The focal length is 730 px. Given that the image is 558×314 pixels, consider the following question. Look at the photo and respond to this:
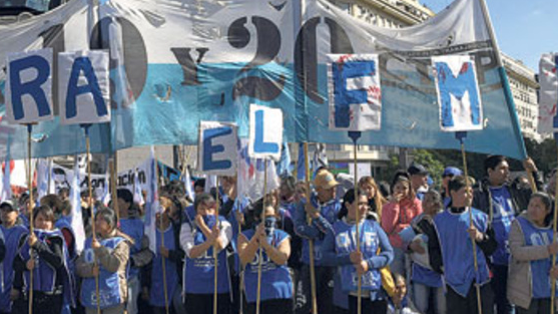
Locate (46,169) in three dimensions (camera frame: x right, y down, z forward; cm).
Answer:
(-444, 23, 1361)

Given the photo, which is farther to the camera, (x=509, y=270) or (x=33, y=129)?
(x=33, y=129)

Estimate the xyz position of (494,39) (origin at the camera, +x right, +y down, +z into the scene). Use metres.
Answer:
(2.62, -1.44, 9.16)

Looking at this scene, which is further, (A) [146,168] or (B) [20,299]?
(A) [146,168]

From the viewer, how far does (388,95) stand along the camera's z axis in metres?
8.88

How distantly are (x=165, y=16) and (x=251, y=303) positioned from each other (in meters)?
4.28

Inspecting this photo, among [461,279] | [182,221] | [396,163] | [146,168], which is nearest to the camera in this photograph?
[461,279]

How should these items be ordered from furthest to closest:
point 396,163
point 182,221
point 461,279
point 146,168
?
point 396,163 > point 146,168 > point 182,221 > point 461,279

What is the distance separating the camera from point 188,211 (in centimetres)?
719

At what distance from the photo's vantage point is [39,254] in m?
6.69

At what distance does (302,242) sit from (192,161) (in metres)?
13.7

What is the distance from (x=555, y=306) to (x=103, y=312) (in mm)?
4205

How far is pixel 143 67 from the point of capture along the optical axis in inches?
358

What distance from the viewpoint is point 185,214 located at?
23.9 feet

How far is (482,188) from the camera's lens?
7992 millimetres

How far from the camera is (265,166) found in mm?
7074

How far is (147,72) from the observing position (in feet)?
29.7

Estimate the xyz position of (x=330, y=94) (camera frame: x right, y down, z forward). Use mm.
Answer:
(502, -619, 7308)

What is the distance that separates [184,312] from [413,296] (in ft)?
8.53

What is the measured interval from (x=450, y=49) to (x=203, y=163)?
3.65m

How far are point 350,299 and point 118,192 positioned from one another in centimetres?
308

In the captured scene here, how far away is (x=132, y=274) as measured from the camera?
769cm

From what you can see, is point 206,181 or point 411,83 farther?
point 206,181
